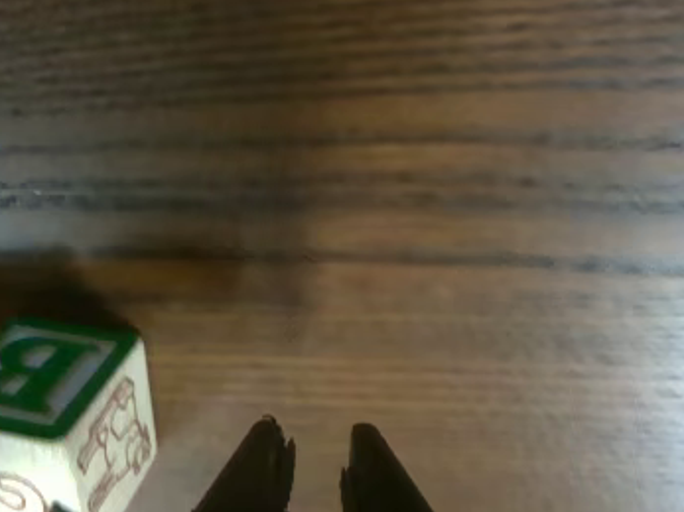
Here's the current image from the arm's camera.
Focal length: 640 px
**Say how far the surface at (548, 446) is from the surface at (148, 211). Measure in centimeters. Round it. Digits only.**
8

**Distance of the surface at (527, 22) from the lens? Measure in centimeters. Round it. Digits only.**
8

**Straight-line distance, the surface at (172, 341) to the surface at (505, 174)? Measure in centimeters. Round it. Digits only.**
7

**How far into the scene is the surface at (505, 174), counting from the camera? Measure in centimeters. Round it. Digits only.**
10

**Give the depth of the surface at (148, 211) relative to the camera. Measure in centimeters. Round it. Digits only.**
11

**How far off is the surface at (478, 264) from whoever took this picture? Measure in centimeters. Round it. Digits only.**
10

